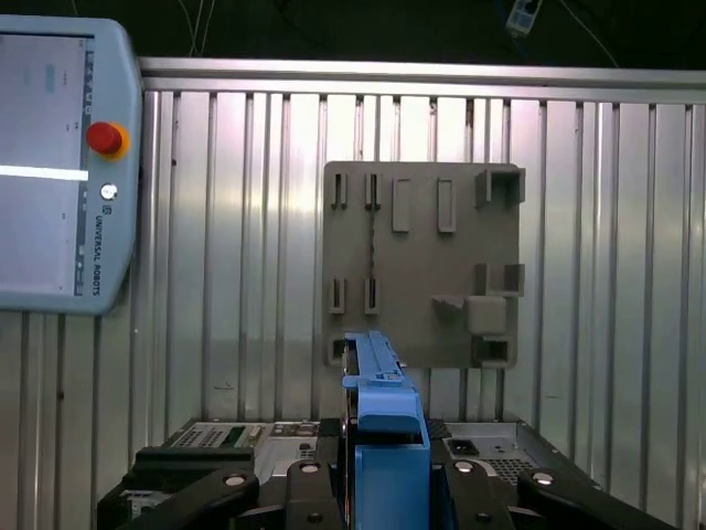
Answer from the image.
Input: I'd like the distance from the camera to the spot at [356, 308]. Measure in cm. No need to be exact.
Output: 46 centimeters
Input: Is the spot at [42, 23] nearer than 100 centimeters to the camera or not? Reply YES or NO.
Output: YES
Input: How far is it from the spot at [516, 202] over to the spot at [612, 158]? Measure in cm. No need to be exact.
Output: 14 centimeters
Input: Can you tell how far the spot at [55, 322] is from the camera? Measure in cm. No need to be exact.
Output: 47 centimeters
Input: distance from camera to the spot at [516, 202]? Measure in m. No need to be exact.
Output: 0.44 meters
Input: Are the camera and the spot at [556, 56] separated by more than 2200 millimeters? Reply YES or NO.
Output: NO
